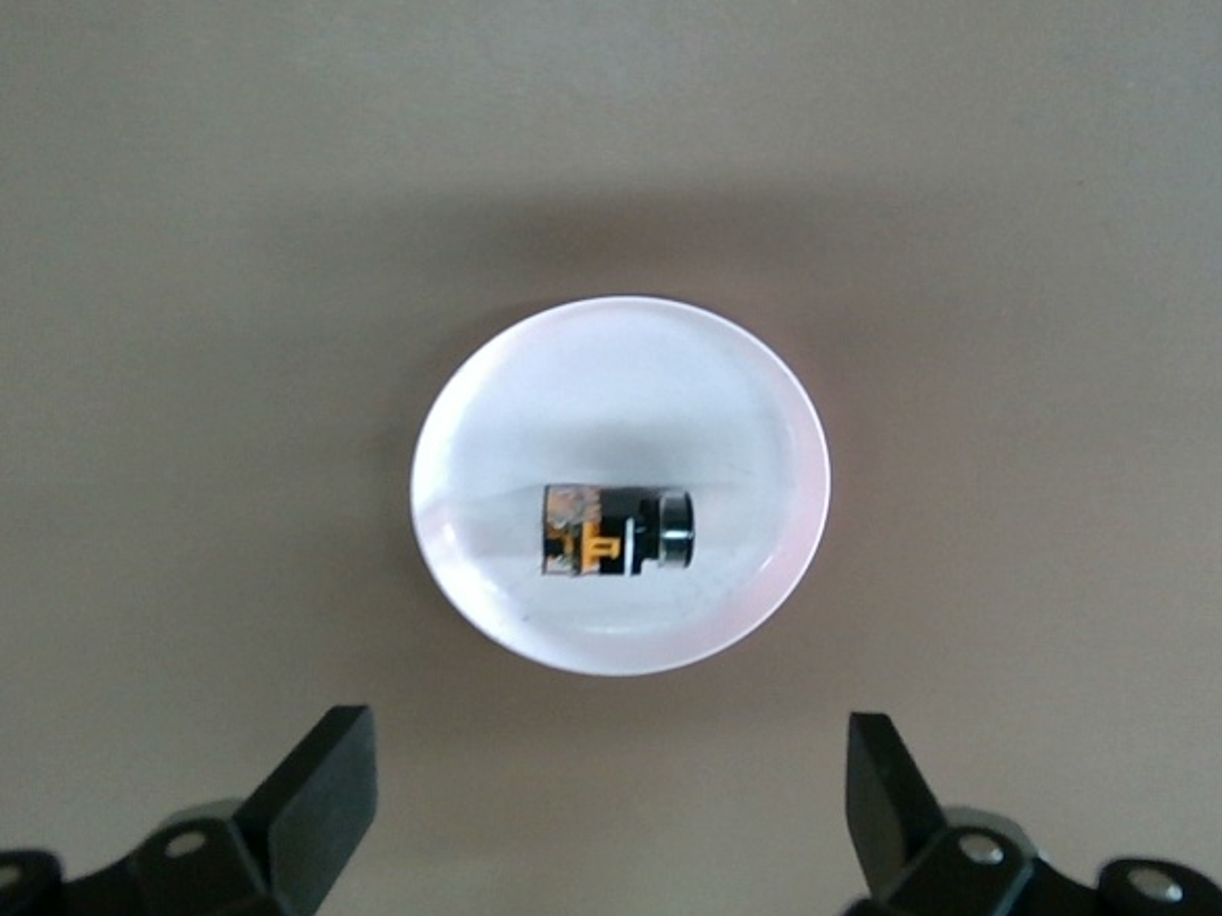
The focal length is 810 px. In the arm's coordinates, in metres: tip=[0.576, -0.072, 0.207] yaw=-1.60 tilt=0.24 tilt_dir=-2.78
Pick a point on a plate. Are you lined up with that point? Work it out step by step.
Plate: at (613, 392)
Where the gripper would land: (597, 415)
Error right in the image: about 0.008 m
Error up in the image: about 0.010 m
Image right, in the arm's axes = (cos(yaw), sin(yaw)) = (cos(-1.60), sin(-1.60)) = (-0.029, -1.000)
Image up, in the arm's axes = (-sin(yaw), cos(yaw)) = (1.000, -0.029)
Move = error right * image right + error up * image up = 0.008 * (-0.029, -1.000) + 0.010 * (1.000, -0.029) = (0.010, -0.008) m
Target = tip + move = (0.576, -0.072) + (0.010, -0.008) = (0.586, -0.080) m
Length of the move = sqrt(0.010^2 + (-0.008)^2) = 0.013 m
Lined up (within 0.02 m)? 0.013 < 0.02, so yes
